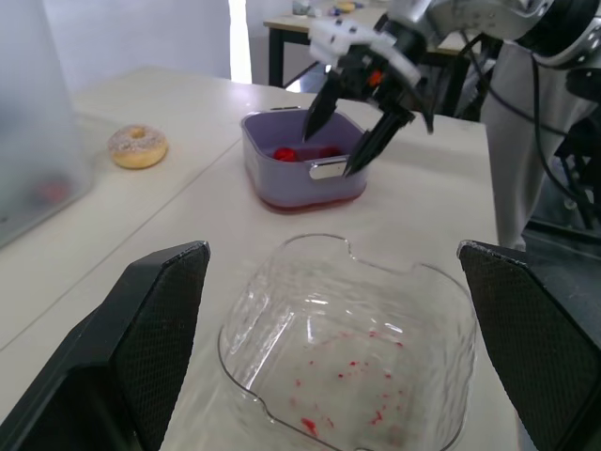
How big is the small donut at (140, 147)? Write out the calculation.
True size ≈ 7.7 cm
Opposite edges: (108, 147), (167, 147)
Size in the image = 167 - 108 = 59 px
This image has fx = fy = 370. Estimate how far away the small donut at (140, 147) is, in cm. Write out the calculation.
Distance from the camera = focal length * true size / size in the image = 370 * 7.7 / 59 = 48.3 cm
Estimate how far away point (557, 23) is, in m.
0.327
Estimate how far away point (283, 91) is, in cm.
77.6
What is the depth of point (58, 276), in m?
0.351
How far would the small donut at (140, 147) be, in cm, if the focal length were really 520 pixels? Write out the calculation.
Distance from the camera = focal length * true size / size in the image = 520 * 7.7 / 59 = 67.9 cm
